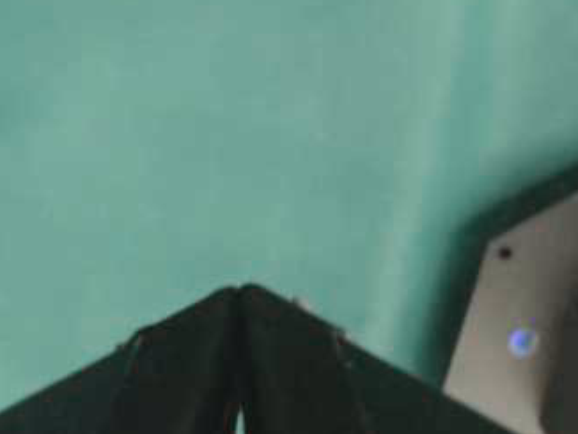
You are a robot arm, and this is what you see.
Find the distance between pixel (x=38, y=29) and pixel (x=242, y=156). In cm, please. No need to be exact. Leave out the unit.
9
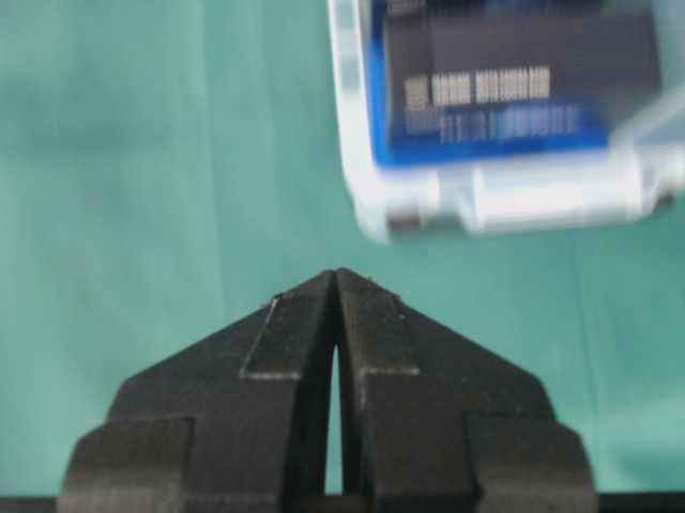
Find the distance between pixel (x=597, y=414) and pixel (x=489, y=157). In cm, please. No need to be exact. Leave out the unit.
19
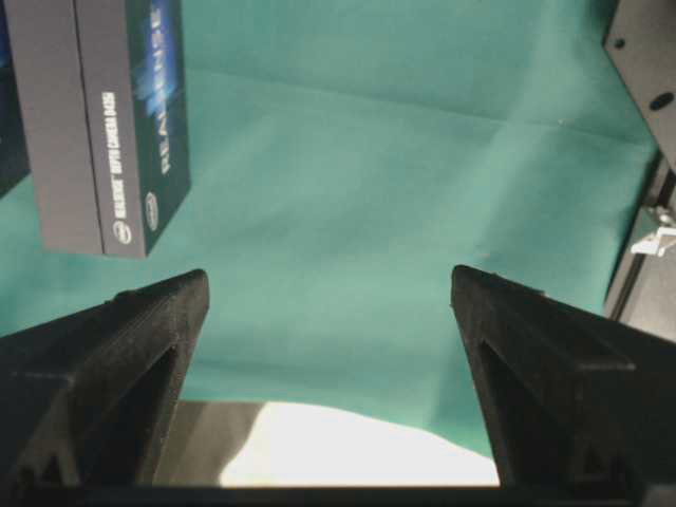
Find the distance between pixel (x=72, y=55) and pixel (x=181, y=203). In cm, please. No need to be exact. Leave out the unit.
12
